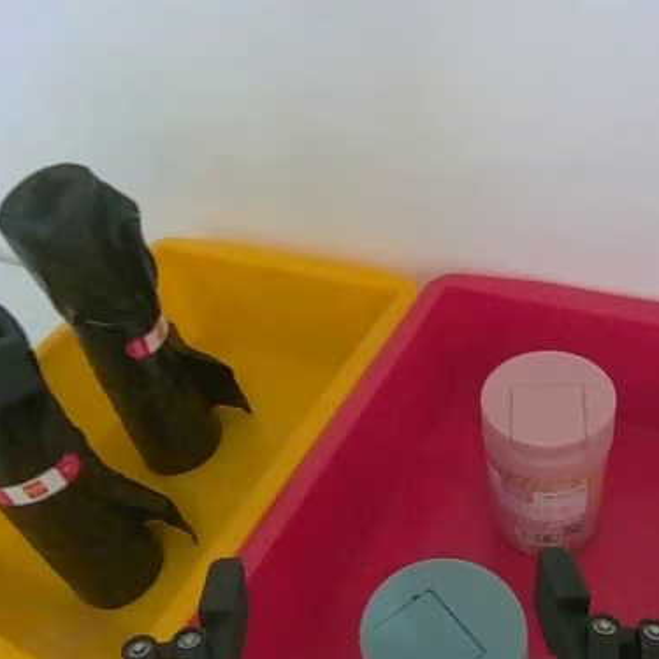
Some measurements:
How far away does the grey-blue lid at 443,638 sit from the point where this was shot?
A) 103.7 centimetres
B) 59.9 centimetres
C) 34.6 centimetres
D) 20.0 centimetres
D)
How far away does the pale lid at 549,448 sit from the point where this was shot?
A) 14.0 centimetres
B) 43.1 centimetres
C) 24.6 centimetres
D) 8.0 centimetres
C)
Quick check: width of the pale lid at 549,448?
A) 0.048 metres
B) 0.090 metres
A)
